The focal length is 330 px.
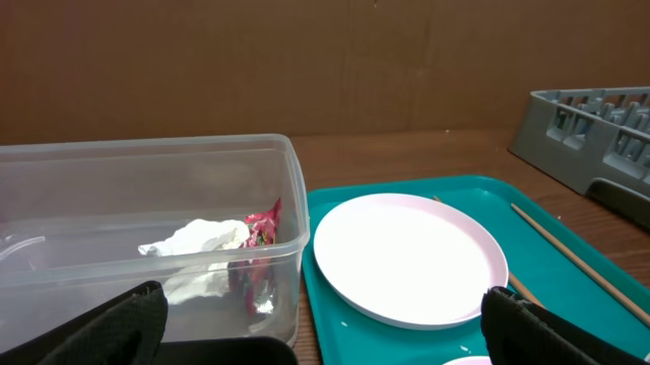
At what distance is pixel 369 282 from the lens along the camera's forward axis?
0.31 metres

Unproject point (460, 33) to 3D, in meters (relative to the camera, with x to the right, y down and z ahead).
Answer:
(0.239, -0.266, 0.581)

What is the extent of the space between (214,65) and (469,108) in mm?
488

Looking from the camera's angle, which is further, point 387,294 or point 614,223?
point 614,223

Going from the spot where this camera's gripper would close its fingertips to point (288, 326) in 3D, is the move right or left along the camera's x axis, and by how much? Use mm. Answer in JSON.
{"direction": "left", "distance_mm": 27}

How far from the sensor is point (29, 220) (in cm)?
35.0

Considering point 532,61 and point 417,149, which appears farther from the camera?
point 532,61

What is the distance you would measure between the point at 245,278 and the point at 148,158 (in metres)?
0.20

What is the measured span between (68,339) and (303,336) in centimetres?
22.6

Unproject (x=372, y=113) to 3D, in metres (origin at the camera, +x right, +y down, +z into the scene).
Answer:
(0.088, -0.134, 0.626)

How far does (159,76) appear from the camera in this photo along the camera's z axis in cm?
53.3

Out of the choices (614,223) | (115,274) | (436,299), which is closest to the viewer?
(115,274)

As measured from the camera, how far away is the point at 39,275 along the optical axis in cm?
18.2

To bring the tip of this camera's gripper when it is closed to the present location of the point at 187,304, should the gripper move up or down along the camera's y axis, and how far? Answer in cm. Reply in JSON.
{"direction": "down", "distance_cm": 4.5}

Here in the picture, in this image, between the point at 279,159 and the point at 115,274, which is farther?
the point at 279,159

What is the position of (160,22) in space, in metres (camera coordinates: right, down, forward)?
(-0.249, -0.244, 0.494)

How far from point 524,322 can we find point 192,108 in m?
0.59

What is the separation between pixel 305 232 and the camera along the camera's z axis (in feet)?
0.70

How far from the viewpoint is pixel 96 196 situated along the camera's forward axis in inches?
13.81

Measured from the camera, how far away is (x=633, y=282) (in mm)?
307

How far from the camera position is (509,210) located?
1.391ft

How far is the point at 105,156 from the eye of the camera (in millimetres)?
330

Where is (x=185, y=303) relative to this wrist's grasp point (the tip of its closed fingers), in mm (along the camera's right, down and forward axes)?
(-89, 44, 116)

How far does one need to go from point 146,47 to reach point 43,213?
29.2 cm

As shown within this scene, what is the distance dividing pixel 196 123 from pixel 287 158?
34.3 cm

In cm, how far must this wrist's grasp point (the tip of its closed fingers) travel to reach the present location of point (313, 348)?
18.8

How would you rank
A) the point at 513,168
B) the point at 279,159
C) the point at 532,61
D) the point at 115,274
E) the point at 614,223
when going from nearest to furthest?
the point at 115,274 < the point at 279,159 < the point at 614,223 < the point at 513,168 < the point at 532,61
